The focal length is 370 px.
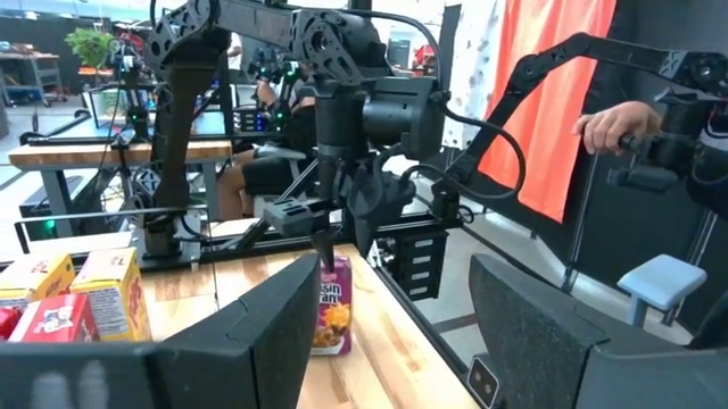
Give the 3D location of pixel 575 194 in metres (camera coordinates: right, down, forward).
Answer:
(1.528, -0.097, 2.687)

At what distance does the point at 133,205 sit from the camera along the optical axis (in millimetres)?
637

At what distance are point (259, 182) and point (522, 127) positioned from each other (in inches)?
83.82

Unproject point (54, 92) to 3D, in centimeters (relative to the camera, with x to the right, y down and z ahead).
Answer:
(-363.5, -134.5, 424.0)

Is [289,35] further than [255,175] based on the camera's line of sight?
No

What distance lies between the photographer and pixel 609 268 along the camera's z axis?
2.49m

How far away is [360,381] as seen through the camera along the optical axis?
459 millimetres

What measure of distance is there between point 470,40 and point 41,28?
4.64 metres

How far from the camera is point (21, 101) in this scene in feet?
13.72

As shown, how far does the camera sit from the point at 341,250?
782 mm

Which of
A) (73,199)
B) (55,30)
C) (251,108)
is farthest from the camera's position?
(55,30)

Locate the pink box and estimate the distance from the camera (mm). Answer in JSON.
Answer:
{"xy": [333, 310], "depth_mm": 462}

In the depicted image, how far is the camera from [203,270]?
0.68 metres

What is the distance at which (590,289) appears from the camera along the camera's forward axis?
2605 millimetres

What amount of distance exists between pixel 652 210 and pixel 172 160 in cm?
254.0

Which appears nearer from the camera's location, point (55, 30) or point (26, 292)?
point (26, 292)

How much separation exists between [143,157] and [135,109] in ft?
0.78

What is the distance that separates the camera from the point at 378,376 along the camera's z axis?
466mm
